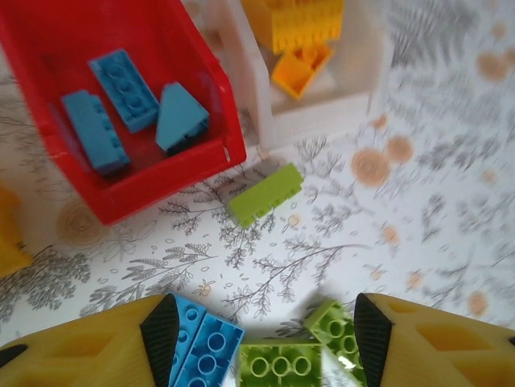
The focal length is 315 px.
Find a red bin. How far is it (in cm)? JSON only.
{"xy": [161, 181], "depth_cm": 23.3}
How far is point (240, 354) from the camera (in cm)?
22.6
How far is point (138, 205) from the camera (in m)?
0.231
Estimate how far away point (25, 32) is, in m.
0.238
